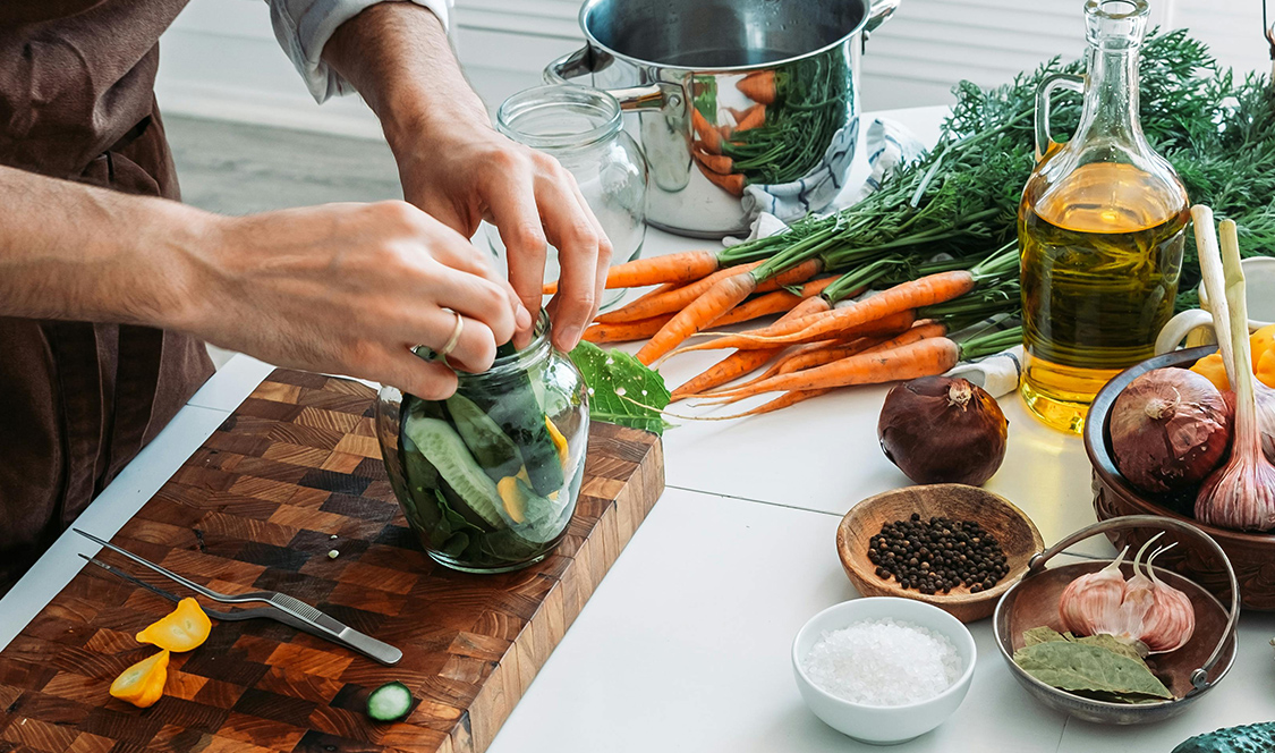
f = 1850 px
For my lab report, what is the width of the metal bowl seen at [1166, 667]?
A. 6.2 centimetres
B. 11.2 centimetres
B
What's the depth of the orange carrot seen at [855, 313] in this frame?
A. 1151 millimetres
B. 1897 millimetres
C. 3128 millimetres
A
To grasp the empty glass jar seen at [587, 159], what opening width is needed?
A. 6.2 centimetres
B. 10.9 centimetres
B
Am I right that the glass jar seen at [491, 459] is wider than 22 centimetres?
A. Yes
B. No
B
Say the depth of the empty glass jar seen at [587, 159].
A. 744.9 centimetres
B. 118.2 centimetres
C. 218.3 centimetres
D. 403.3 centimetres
B
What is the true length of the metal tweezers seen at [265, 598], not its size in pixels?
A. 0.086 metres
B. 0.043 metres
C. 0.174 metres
C
